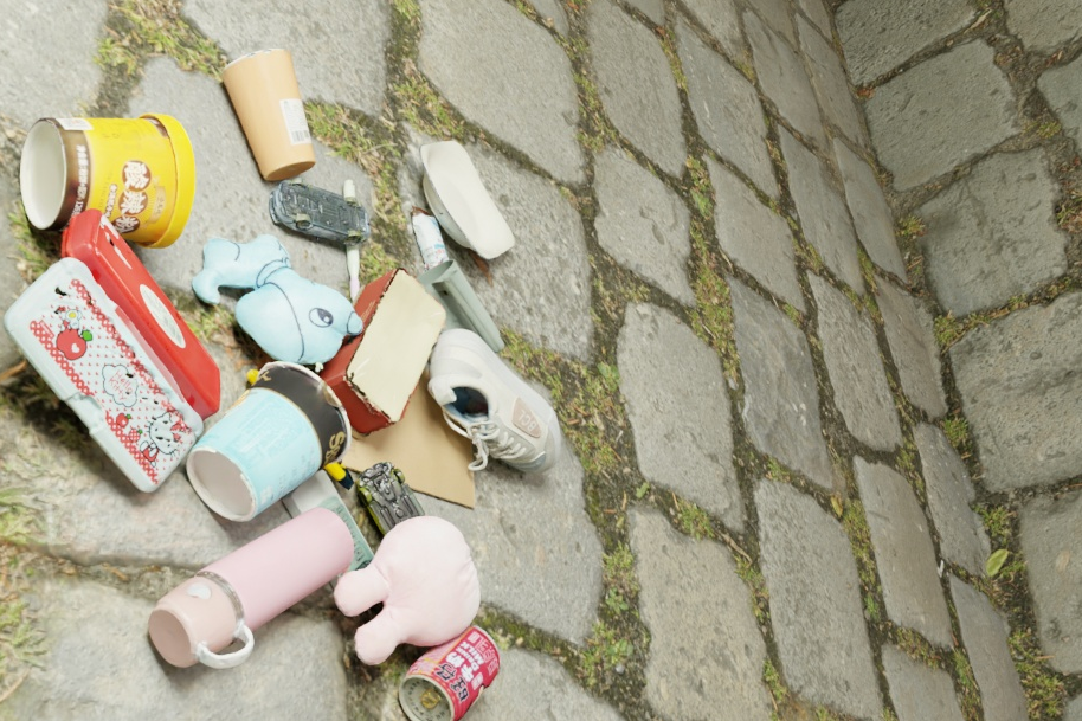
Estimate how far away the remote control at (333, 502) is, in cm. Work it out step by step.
Opposite edges: (300, 484), (362, 567)
True size across the line of sight ≈ 9.8 cm
Size in the image = √((362 - 300)² + (567 - 484)²) = 104 px
Focal length ≈ 1090 px
Distance from the camera = focal length × true size / size in the image = 1090 × 9.8 / 104 = 102.7 cm
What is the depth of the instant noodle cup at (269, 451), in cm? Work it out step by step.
Opposite edges: (325, 381), (211, 510)
True size across the line of sight ≈ 15.2 cm
Size in the image = √((325 - 211)² + (510 - 381)²) = 172 px
Distance from the camera = focal length × true size / size in the image = 1090 × 15.2 / 172 = 96.3 cm
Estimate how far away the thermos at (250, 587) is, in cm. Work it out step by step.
Opposite edges: (162, 657), (348, 528)
True size across the line of sight ≈ 19.0 cm
Size in the image = √((348 - 162)² + (657 - 528)²) = 226 px
Distance from the camera = focal length × true size / size in the image = 1090 × 19.0 / 226 = 91.6 cm
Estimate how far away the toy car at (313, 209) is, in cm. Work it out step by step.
Opposite edges: (269, 200), (370, 228)
True size across the line of sight ≈ 11.3 cm
Size in the image = √((370 - 269)² + (228 - 200)²) = 105 px
Distance from the camera = focal length × true size / size in the image = 1090 × 11.3 / 105 = 117.3 cm
